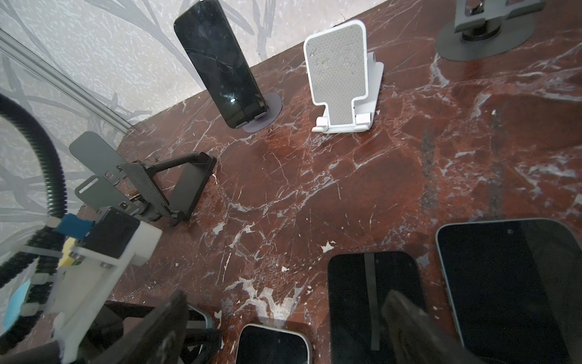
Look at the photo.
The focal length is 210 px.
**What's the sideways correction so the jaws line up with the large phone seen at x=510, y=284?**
5.7 in right, roughly.

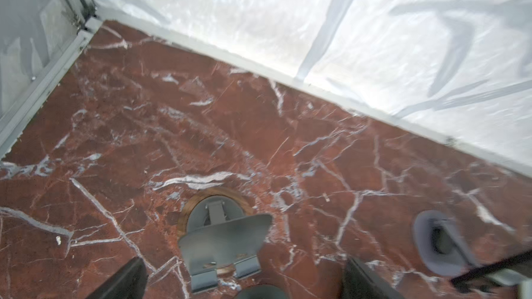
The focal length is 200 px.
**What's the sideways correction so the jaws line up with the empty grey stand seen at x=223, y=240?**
0.6 in left, roughly.

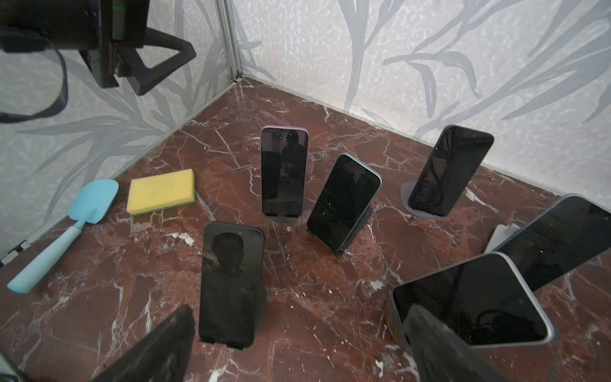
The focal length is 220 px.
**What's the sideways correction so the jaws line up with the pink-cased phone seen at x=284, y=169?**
0.7 in left, roughly.

